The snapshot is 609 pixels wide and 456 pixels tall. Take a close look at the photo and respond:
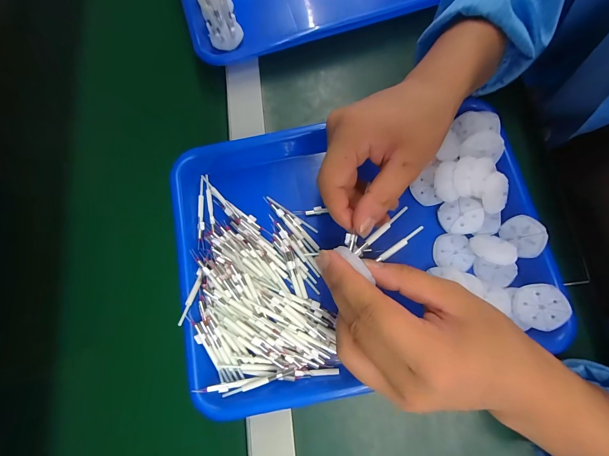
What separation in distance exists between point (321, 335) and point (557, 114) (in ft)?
1.02

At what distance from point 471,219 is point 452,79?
124 mm

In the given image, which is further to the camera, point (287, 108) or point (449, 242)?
point (287, 108)

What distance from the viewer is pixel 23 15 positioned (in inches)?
54.67

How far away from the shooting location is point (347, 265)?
185 mm

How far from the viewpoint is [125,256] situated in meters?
0.80

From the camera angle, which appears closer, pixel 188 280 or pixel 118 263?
pixel 188 280

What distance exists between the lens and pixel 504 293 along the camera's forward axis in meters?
0.26

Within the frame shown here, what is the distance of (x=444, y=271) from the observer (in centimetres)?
26.0

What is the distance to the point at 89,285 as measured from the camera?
709 millimetres

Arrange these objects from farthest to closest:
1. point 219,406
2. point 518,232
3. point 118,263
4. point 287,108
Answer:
point 118,263 > point 287,108 > point 518,232 > point 219,406

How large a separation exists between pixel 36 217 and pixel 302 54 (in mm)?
746

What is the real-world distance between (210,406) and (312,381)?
8.6 cm

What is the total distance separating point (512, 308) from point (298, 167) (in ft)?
0.79

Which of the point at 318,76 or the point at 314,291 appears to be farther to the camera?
the point at 318,76

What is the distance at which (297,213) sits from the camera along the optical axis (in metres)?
0.29

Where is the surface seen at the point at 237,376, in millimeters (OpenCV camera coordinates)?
(-60, 133, 252)

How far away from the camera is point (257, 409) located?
0.23 meters

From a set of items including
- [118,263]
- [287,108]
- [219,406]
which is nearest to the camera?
[219,406]

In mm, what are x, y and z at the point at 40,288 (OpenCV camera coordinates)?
(-602, 139, 645)

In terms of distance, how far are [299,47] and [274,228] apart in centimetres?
22.1

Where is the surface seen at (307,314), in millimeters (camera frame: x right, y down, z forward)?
(3, 80, 262)

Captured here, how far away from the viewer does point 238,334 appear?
0.25 metres
